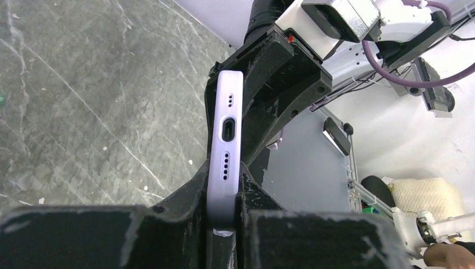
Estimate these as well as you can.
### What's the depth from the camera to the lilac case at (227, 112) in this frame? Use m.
0.113

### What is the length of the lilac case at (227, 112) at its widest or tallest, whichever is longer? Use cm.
7.7

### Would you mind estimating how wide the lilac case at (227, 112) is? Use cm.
1.3

